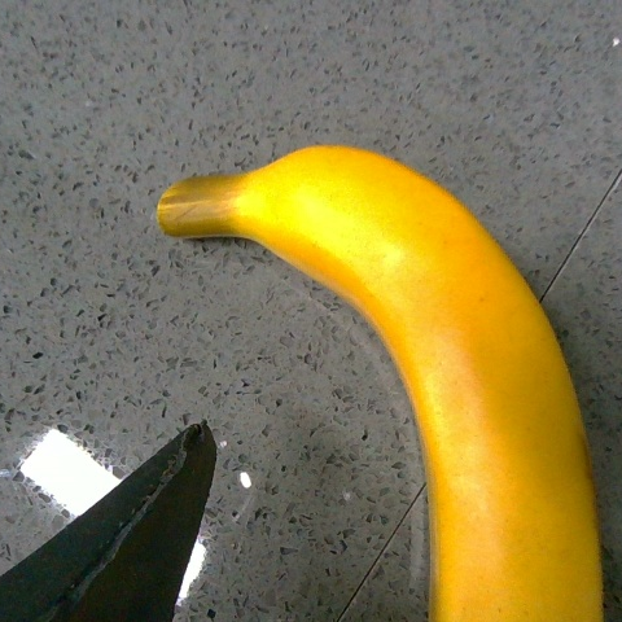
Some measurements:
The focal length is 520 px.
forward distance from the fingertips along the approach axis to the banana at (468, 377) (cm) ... 0.7
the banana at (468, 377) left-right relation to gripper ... right
